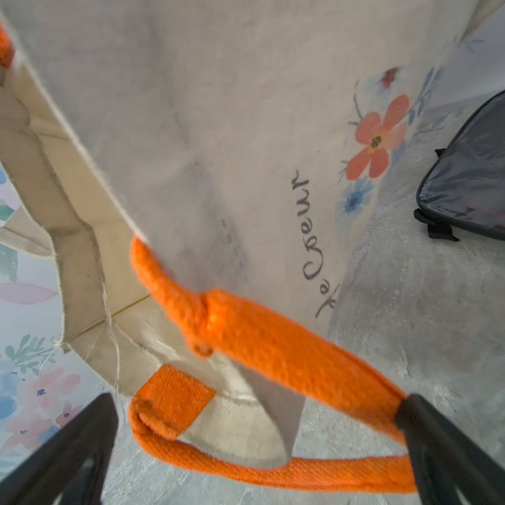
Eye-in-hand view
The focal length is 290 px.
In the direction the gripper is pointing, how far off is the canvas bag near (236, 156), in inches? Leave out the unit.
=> 1.4
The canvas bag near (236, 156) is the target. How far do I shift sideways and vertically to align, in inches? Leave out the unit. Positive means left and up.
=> (0.4, 2.7)
